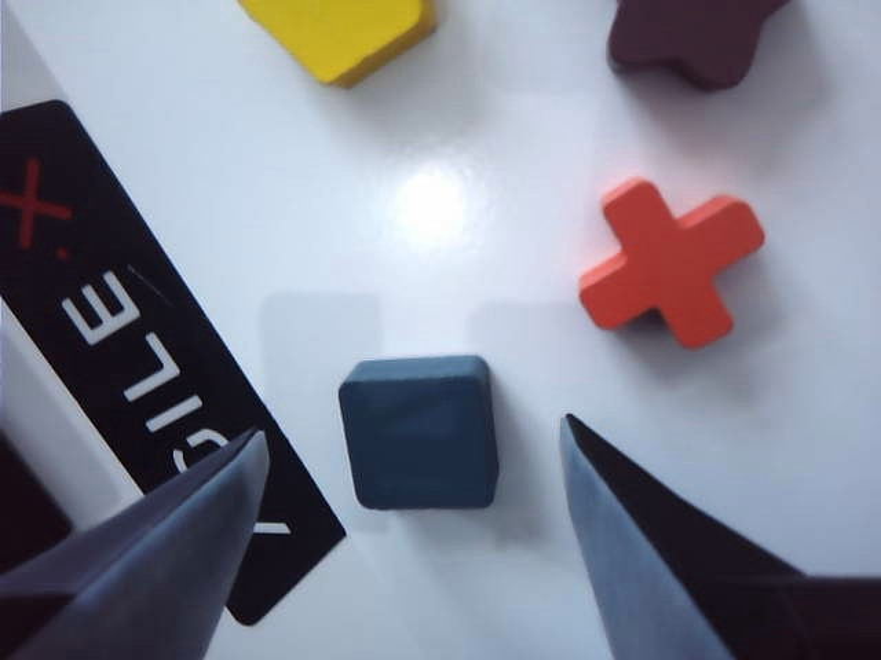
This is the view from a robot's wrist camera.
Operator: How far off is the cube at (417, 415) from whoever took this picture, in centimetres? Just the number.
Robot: 13.4
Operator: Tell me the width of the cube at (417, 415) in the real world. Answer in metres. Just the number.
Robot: 0.032
